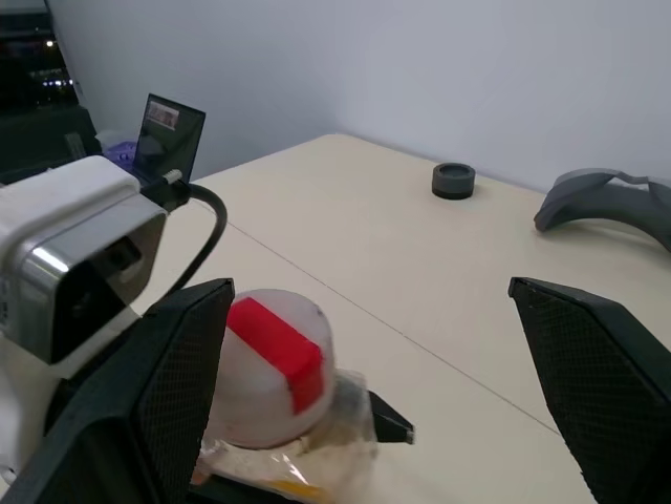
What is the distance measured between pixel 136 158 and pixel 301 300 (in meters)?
1.064

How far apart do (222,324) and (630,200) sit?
0.530 meters

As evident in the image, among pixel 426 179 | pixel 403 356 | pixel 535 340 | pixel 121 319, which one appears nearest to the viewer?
pixel 535 340

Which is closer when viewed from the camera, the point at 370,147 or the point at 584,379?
the point at 584,379

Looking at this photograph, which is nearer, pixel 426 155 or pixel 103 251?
pixel 103 251

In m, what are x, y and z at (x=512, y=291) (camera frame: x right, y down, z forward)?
(0.046, 0.009, 0.105)

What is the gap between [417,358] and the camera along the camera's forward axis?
1.221 feet

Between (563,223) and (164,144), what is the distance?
34.71 inches

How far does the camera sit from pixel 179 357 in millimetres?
70

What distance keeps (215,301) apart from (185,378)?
0.021 metres

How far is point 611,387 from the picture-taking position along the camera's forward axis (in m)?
0.067

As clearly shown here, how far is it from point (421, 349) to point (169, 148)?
851 millimetres

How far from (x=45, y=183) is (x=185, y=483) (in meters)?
0.092

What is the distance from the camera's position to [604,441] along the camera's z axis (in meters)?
0.069

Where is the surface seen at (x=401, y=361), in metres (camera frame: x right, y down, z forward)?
(0.063, 0.095, 0.370)

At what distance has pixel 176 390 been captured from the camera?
0.226ft

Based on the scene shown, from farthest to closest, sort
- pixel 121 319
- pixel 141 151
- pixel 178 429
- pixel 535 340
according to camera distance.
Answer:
pixel 141 151, pixel 121 319, pixel 535 340, pixel 178 429

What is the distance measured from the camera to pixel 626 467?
0.064 meters

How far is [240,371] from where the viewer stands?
0.118 meters

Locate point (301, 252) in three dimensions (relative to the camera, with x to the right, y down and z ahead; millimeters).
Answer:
(-37, -4, 527)

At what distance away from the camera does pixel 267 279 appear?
0.483 m

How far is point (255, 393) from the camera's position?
11.5cm

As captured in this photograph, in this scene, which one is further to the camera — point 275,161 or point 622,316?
point 275,161
